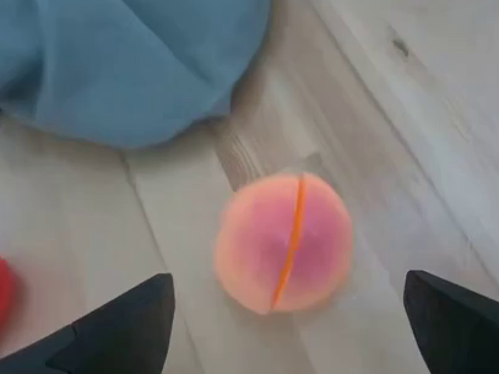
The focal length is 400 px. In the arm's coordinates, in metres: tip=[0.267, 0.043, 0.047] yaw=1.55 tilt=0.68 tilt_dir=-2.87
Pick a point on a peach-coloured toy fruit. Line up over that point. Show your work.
Peach-coloured toy fruit: at (282, 260)
Going straight down, the gripper lands at: (302, 294)
Gap right in the picture ≈ -0.005 m
Gap up in the picture ≈ 0.011 m
Picture right, in the arm's axes = (cos(yaw), sin(yaw)) = (cos(1.55), sin(1.55)) = (0.021, 1.000)
Picture up, in the arm's axes = (-sin(yaw), cos(yaw)) = (-1.000, 0.021)
Move = gap right * picture right + gap up * picture up = -0.005 * (0.021, 1.000) + 0.011 * (-1.000, 0.021) = (-0.011, -0.005) m
Goal = tip + move = (0.267, 0.043) + (-0.011, -0.005) = (0.256, 0.038) m
Length of the move = sqrt((-0.011)^2 + (-0.005)^2) = 0.012 m
Lined up before the move (within 0.02 m)? 0.012 < 0.02, so yes
